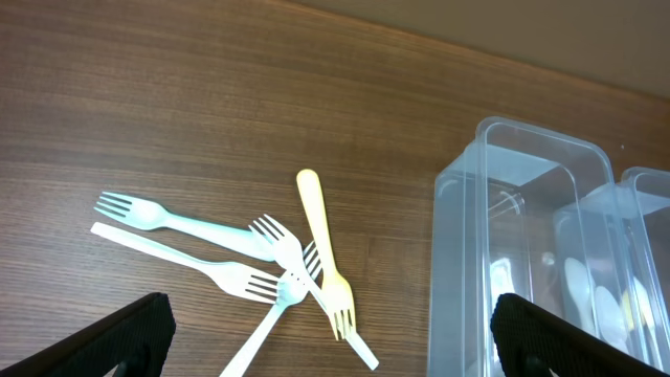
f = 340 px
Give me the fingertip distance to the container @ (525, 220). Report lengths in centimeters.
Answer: around 35.7 cm
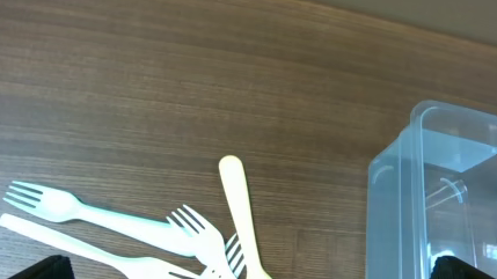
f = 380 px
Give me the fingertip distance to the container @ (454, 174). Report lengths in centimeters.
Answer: around 36.1 cm
